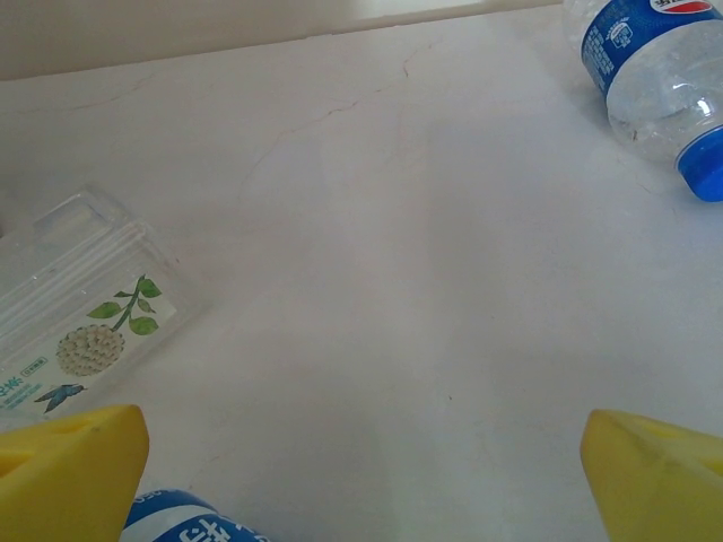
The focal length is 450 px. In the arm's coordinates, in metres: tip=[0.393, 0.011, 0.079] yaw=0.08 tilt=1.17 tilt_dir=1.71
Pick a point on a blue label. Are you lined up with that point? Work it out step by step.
Blue label: pixel (628, 23)
Spot straight below the gripper: (389, 502)
Error right in the image ~ 0.127 m
Error up in the image ~ 0.198 m
Image right, in the arm's axes = (cos(yaw), sin(yaw)) = (cos(0.08), sin(0.08)) = (0.997, 0.080)
Image up, in the arm's axes = (-sin(yaw), cos(yaw)) = (-0.080, 0.997)
Move = error right * image right + error up * image up = 0.127 * (0.997, 0.080) + 0.198 * (-0.080, 0.997) = (0.111, 0.208) m
New position = tip + move = (0.393, 0.011) + (0.111, 0.208) = (0.504, 0.219) m
Length of the move = sqrt(0.111**2 + 0.208**2) = 0.236 m
Lined up (within 0.02 m)? 0.236 >= 0.02, so no
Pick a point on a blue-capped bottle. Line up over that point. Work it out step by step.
Blue-capped bottle: pixel (651, 53)
Spot straight below the gripper: (389, 502)
Error right in the image ~ 0.132 m
Error up in the image ~ 0.177 m
Image right, in the arm's axes = (cos(yaw), sin(yaw)) = (cos(0.08), sin(0.08)) = (0.997, 0.080)
Image up, in the arm's axes = (-sin(yaw), cos(yaw)) = (-0.080, 0.997)
Move = error right * image right + error up * image up = 0.132 * (0.997, 0.080) + 0.177 * (-0.080, 0.997) = (0.117, 0.187) m
New position = tip + move = (0.393, 0.011) + (0.117, 0.187) = (0.510, 0.198) m
Length of the move = sqrt(0.117**2 + 0.187**2) = 0.221 m
Lined up before the move (within 0.02 m)? 0.221 >= 0.02, so no
